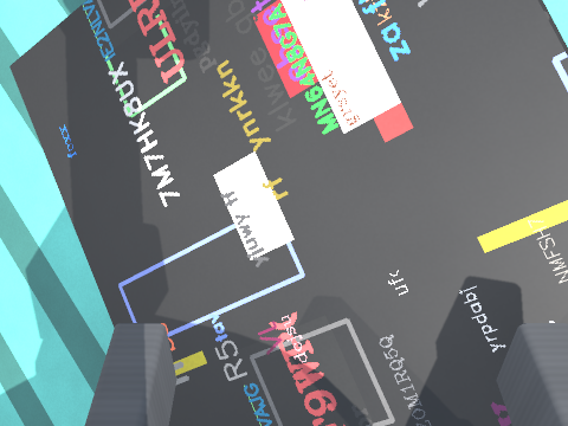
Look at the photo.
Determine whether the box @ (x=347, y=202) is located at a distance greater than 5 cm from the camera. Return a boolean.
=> true
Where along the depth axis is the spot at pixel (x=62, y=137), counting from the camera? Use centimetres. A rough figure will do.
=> 16 cm
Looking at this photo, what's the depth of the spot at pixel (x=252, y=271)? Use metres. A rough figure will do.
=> 0.14 m
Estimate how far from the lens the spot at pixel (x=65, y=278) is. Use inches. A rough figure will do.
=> 9 in
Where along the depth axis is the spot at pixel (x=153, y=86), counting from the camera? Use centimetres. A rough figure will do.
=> 14 cm
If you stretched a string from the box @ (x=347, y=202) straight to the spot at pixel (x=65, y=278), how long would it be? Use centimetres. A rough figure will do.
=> 14 cm
